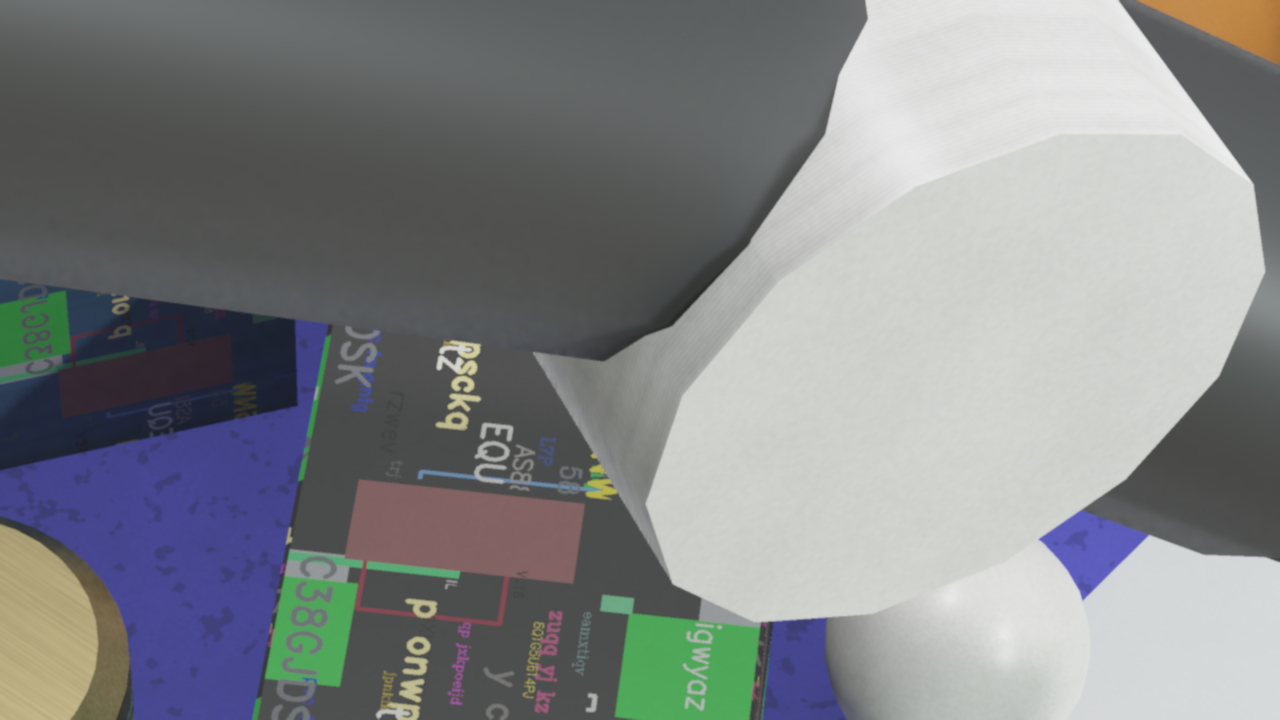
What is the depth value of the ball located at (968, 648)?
about 0.805 meters
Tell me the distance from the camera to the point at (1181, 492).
about 0.506 meters
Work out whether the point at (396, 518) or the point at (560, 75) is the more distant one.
the point at (396, 518)
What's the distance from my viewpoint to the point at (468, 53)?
about 0.403 meters
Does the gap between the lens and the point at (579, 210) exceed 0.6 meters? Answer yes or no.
no
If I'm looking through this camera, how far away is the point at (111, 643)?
about 0.685 meters
